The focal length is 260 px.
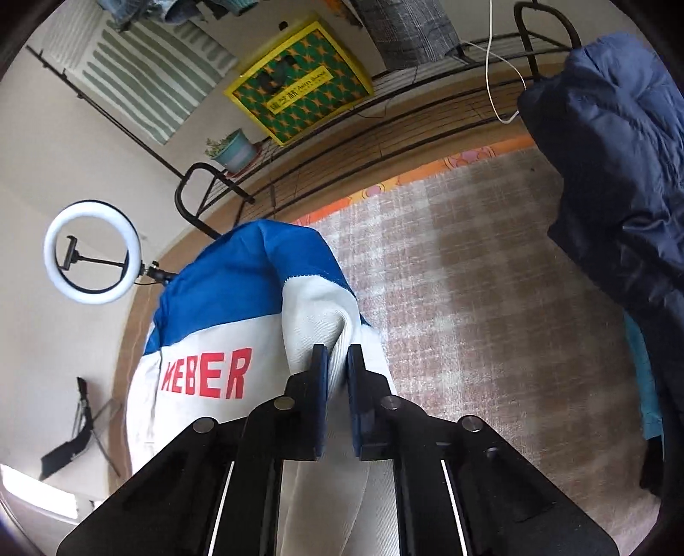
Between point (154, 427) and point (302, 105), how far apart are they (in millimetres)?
765

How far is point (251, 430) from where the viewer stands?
6.3cm

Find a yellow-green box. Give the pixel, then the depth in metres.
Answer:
(299, 81), 0.513 metres

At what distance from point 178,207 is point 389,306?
3.081ft

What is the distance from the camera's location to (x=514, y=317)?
135 mm

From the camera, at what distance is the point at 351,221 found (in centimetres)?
25.8

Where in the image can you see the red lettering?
(205, 377)

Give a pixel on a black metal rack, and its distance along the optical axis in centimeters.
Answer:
(384, 124), 82.9 centimeters

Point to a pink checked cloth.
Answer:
(491, 299)

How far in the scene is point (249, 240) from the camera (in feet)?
0.882

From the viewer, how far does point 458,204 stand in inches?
7.70

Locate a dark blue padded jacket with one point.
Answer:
[619, 170]

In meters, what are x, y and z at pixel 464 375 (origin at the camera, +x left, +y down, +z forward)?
(-0.076, 0.055, 0.139)

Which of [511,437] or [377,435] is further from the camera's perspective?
[511,437]

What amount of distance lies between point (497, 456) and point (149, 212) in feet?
6.670

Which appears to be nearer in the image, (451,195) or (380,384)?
(380,384)

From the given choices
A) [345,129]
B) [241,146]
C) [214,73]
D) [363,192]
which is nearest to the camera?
[363,192]

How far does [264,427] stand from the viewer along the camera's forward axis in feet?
0.212

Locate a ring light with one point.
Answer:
(92,252)

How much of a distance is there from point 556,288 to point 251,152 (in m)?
0.910

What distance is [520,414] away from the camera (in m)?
0.108

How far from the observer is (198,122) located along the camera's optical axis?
0.932 m

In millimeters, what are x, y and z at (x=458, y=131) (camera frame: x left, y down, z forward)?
(-365, -460, 638)
